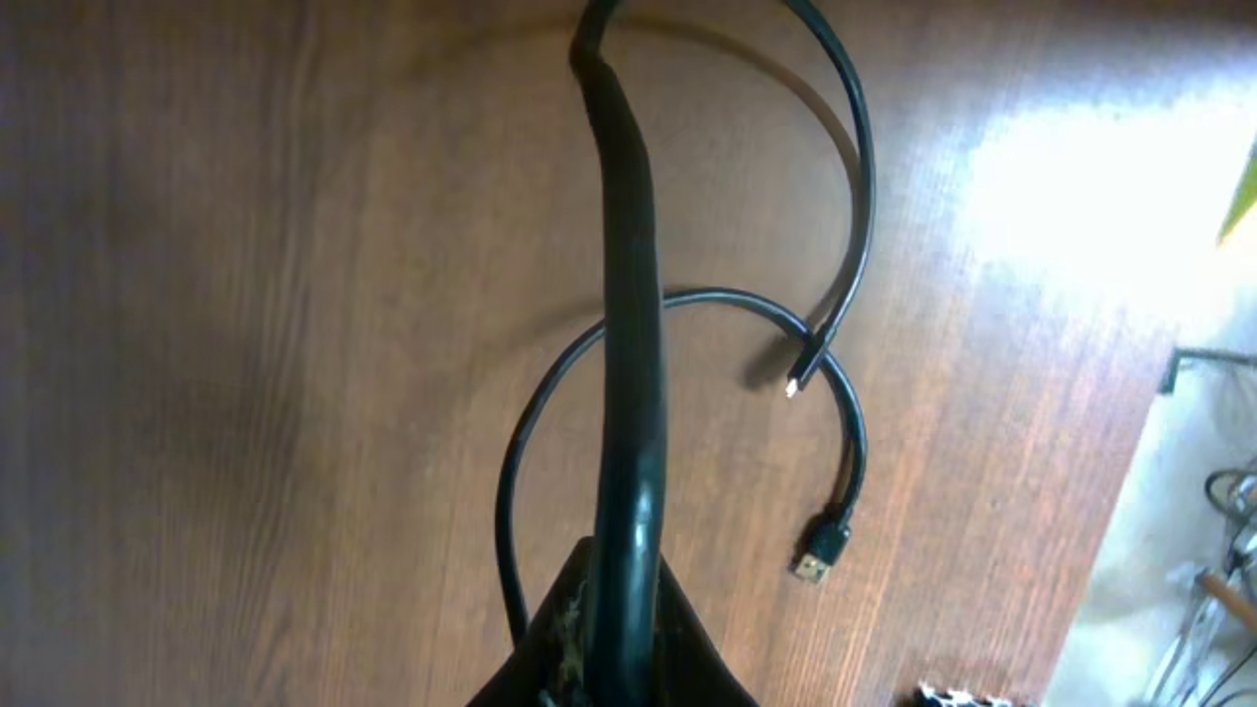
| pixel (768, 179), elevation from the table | 0.00 metres |
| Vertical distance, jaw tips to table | 0.19 metres |
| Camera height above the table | 0.28 metres |
